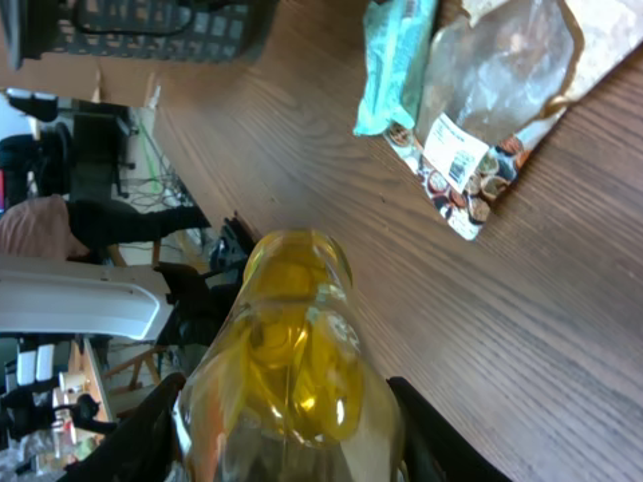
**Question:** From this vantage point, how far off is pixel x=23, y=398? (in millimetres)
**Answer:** The camera is 1053 millimetres from pixel x=23, y=398.

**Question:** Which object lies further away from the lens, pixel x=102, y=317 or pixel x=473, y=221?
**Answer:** Pixel x=102, y=317, I'd say.

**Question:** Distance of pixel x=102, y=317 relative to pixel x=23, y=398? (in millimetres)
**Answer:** About 906 millimetres.

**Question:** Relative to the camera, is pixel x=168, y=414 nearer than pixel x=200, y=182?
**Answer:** Yes

